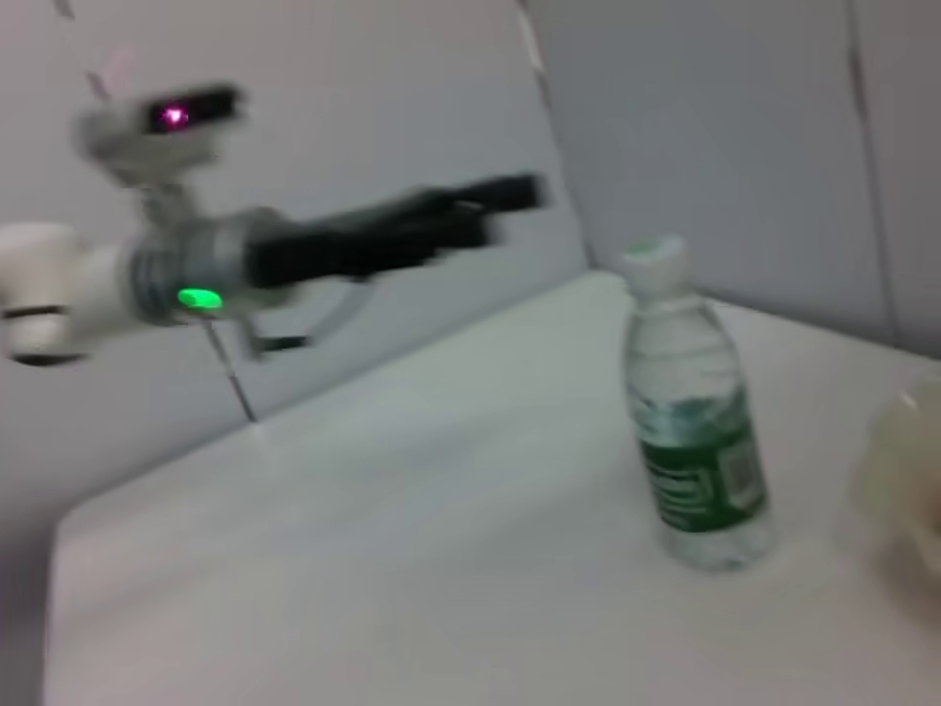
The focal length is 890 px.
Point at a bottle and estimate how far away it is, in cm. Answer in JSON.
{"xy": [691, 427], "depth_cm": 43.4}
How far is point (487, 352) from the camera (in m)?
0.869
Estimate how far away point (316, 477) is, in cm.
73.3
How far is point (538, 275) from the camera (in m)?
0.987
